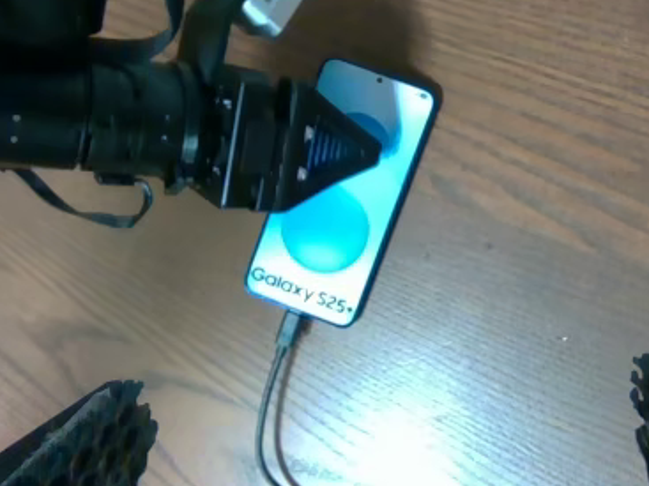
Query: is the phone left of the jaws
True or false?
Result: true
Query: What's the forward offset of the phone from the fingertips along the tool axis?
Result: 9.8 inches
